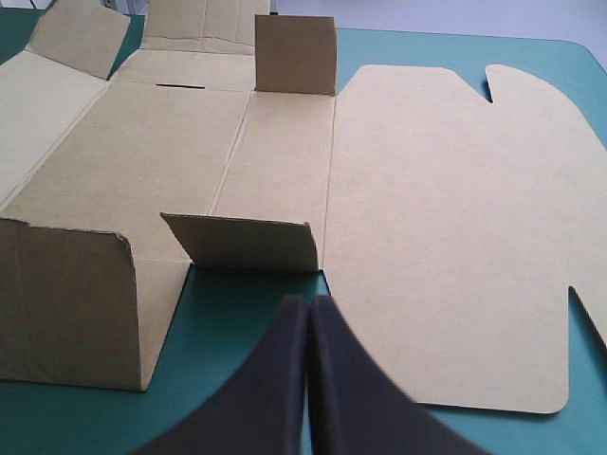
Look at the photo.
Operator: How much distance separates the camera from the box at <427, 189>?
(1) 17 inches
(2) 8 inches
(3) 4 inches
Robot: 1
Operator: More than 8 inches between the camera and the spot at pixel <192, 236>?
(1) No
(2) Yes
Robot: 2
Operator: the spot at pixel <147, 347> further than 5 inches from cam
(1) Yes
(2) No
Robot: 1
Operator: Judge whether the spot at pixel <311, 389> lies more than 3 inches away from the camera.
(1) No
(2) Yes
Robot: 2
Operator: Using depth, how far is the box at <427, 189> from the spot at pixel <192, 236>?
(1) 5 inches
(2) 9 inches
Robot: 2
Operator: Which lies at a shorter distance from the camera: the spot at pixel <102, 391> or the spot at pixel <312, 187>?
(1) the spot at pixel <312, 187>
(2) the spot at pixel <102, 391>
Robot: 2
Operator: From the camera, how far is the spot at pixel <271, 45>?
(1) 30 inches
(2) 20 inches
Robot: 2
Operator: i need the depth for the spot at pixel <94, 209>
(1) 15 inches
(2) 8 inches
(3) 4 inches
(4) 2 inches
Robot: 1
